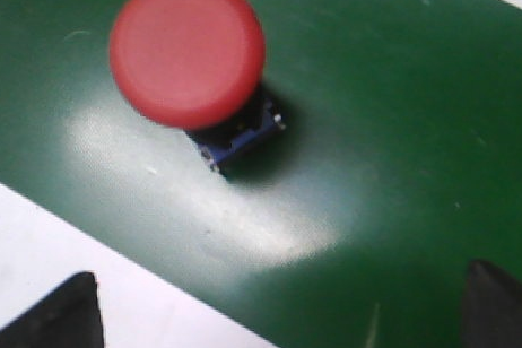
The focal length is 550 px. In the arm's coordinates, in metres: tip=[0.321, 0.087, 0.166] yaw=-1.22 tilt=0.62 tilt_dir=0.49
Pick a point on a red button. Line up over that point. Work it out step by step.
Red button: pixel (186, 37)
Going straight down, the gripper lands at: (309, 306)
Gap right in the image ≈ -0.021 m
Gap up in the image ≈ 0.063 m
Image right, in the arm's axes = (cos(yaw), sin(yaw)) = (cos(-1.22), sin(-1.22)) = (0.344, -0.939)
Image up, in the arm's axes = (-sin(yaw), cos(yaw)) = (0.939, 0.344)
Move = gap right * image right + gap up * image up = -0.021 * (0.344, -0.939) + 0.063 * (0.939, 0.344) = (0.052, 0.041) m
Goal = tip + move = (0.321, 0.087) + (0.052, 0.041) = (0.373, 0.128) m
Length of the move = sqrt(0.052^2 + 0.041^2) = 0.066 m
Lined up to begin with (within 0.02 m)? 0.066 >= 0.02, so no
